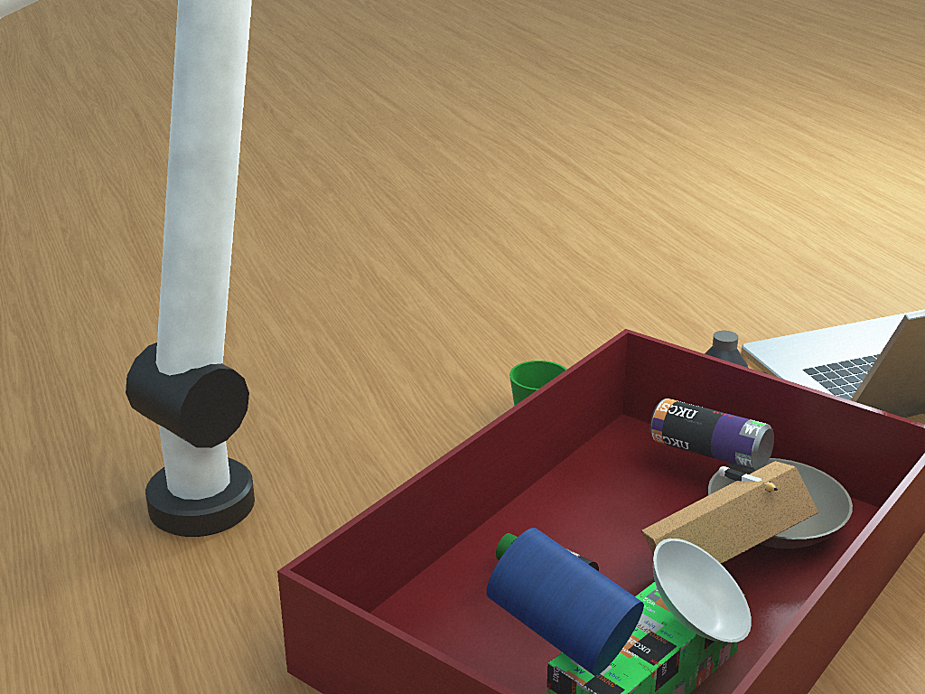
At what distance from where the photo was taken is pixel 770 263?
6.443 ft

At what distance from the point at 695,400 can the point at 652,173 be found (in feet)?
3.187

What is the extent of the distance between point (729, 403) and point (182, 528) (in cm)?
64.7

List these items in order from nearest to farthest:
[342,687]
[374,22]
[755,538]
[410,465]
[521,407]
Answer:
[342,687] < [755,538] < [521,407] < [410,465] < [374,22]

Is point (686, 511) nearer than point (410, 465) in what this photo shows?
Yes

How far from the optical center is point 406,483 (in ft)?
3.940

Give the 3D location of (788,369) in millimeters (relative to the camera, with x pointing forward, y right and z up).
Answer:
(1626, 440, -30)

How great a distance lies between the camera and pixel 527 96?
2.817 meters

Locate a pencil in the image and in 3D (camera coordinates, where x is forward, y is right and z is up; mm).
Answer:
[743,477], at (1243, 290, -135)

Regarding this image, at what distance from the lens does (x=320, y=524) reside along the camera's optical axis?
1343mm

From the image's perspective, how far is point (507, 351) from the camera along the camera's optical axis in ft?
5.584

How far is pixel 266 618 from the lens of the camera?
120.4 cm

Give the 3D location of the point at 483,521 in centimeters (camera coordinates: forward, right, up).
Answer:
(133.7, 2.4, -19.4)

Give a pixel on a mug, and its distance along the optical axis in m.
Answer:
[565, 600], 0.973 m

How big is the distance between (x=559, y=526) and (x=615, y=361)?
250 mm

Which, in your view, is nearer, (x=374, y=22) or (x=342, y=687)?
(x=342, y=687)

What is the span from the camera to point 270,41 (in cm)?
330.0

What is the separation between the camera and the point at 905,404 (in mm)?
1508

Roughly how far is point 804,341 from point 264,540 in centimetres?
82.5
